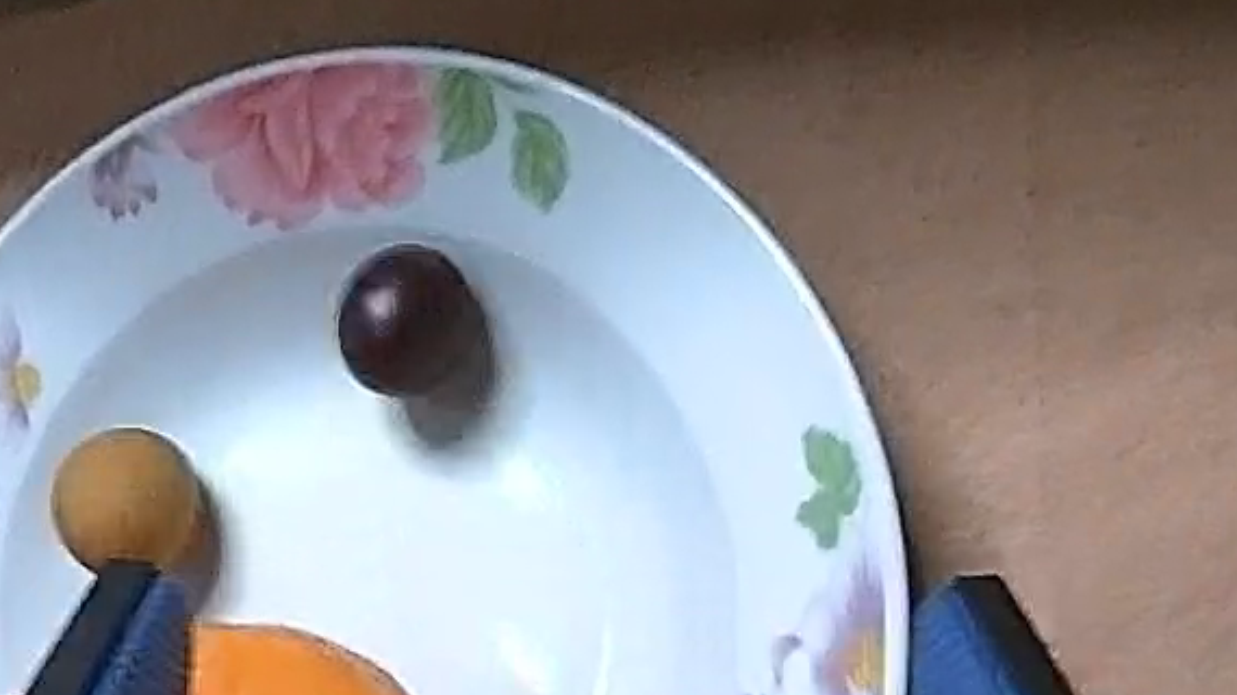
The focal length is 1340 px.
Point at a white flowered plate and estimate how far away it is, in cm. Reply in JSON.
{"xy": [665, 487], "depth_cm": 19.4}
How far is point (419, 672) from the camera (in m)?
0.204
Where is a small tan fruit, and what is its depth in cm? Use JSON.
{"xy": [126, 498], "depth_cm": 21.2}
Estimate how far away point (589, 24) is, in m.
0.226
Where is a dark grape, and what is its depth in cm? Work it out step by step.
Position in the image: (409, 324)
Edge pixels: (337, 324), (489, 324)
Size in pixels = 489 - 337 = 152 px
Physical size: about 2.4 cm
Distance from the camera = focal length * physical size / size in pixels = 1340 * 2.4 / 152 = 21.2 cm
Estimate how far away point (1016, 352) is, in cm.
19.0
